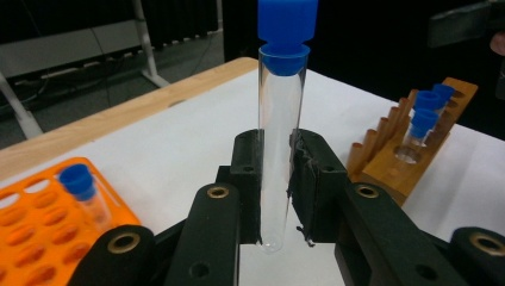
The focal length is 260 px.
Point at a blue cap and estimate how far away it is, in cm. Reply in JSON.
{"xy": [76, 179], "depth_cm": 14.8}
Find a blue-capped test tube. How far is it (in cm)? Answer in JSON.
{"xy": [286, 16], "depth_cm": 5.6}
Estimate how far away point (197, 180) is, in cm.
29.8
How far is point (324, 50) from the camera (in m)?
1.022
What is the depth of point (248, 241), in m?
0.087
